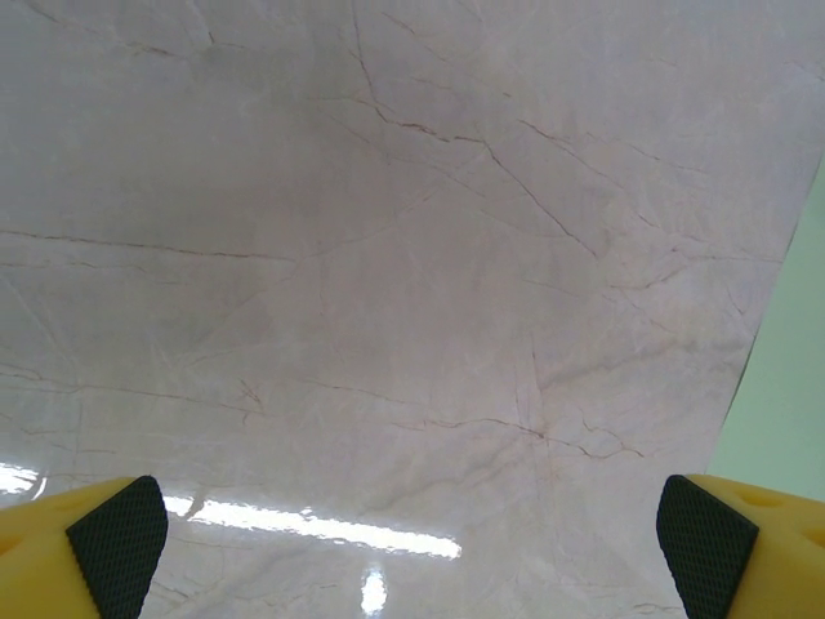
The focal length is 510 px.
Query: Robot, how far are your fingertips from the green paper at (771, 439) in cm? A rough figure will do. Number only.
Result: 22
